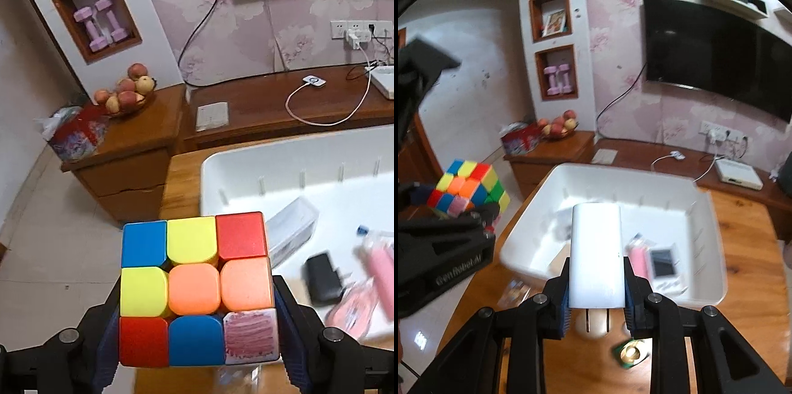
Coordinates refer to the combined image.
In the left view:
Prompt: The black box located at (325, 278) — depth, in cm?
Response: 26.4 centimetres

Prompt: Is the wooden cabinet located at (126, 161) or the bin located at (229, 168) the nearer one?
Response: The bin

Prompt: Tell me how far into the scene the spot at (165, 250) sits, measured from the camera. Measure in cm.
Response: 9.6 centimetres

